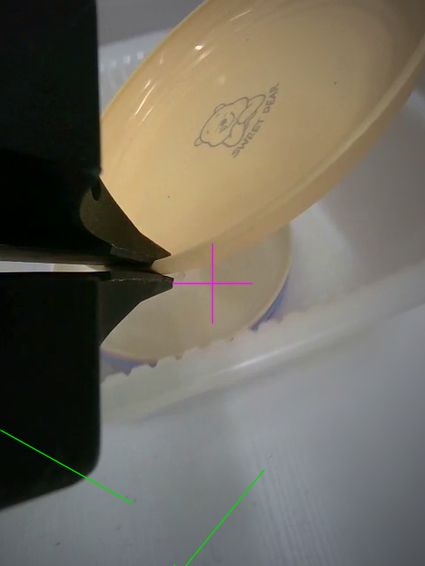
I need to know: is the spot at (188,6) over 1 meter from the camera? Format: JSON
{"value": false}
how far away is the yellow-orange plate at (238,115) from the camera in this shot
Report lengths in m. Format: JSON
{"value_m": 0.176}
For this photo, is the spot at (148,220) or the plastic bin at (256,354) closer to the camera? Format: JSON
{"value": "plastic bin at (256,354)"}
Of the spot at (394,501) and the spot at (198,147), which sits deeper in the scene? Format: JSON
{"value": "spot at (394,501)"}
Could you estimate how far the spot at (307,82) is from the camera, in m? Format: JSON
{"value_m": 0.156}
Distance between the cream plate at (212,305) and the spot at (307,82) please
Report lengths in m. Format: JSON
{"value_m": 0.164}
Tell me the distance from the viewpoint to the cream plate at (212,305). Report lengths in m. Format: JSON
{"value_m": 0.273}
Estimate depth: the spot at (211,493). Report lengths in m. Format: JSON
{"value_m": 0.250}
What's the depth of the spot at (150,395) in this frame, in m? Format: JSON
{"value_m": 0.144}
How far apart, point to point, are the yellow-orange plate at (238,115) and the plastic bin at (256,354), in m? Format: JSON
{"value_m": 0.119}
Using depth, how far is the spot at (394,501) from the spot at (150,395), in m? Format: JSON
{"value_m": 0.203}
